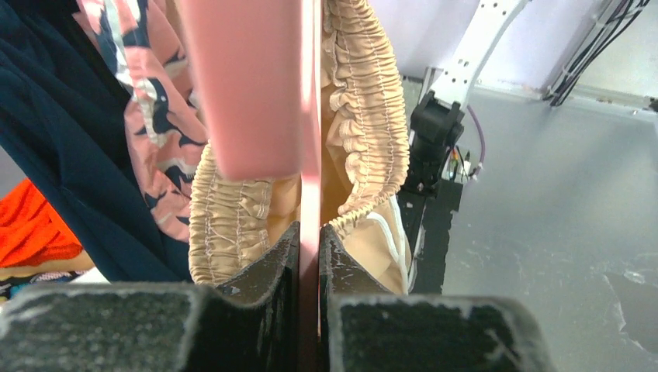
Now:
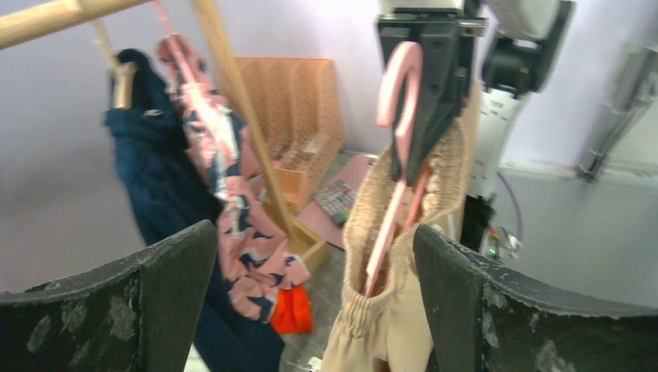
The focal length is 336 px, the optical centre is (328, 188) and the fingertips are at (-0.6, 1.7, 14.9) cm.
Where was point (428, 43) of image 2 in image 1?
out of view
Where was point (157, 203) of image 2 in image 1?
[4, 72]
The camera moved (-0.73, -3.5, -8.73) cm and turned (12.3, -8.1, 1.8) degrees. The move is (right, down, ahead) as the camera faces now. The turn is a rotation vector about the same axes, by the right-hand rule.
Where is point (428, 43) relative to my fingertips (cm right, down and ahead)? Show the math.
In image 1: out of view, so can't triangulate
Depth by eye ≈ 23.6 cm
Right of the camera = (x − centre x) × depth / focal length = (428 − 328) × 23.6 / 336 = 7.0 cm
Down from the camera = (y − centre y) × depth / focal length = (43 − 188) × 23.6 / 336 = -10.2 cm
Offset = (right, down, depth) − fingertips = (7.0, -10.2, 23.6) − (-0.6, 1.7, 14.9) = (7.6, -11.9, 8.7) cm
Between the fingers? no
